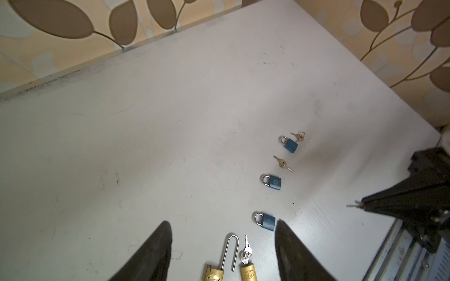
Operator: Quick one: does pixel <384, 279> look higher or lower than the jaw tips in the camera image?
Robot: In the camera image, pixel <384, 279> appears lower than the jaw tips.
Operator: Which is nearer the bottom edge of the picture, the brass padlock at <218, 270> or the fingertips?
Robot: The brass padlock at <218, 270> is closer to the bottom edge than the fingertips.
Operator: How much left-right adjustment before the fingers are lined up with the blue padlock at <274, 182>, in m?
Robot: Close to 0.109 m to the right.
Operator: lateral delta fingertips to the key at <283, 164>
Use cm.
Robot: Something like 13.9 cm to the right.
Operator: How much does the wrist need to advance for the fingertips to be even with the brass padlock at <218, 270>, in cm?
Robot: 8.4 cm or so.
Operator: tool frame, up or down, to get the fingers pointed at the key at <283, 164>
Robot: Go down.
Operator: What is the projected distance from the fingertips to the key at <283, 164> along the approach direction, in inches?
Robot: Around 9.3 in to go.
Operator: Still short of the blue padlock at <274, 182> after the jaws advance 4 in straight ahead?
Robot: Yes
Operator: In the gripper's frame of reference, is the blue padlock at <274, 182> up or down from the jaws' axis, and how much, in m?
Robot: Go 0.137 m down.
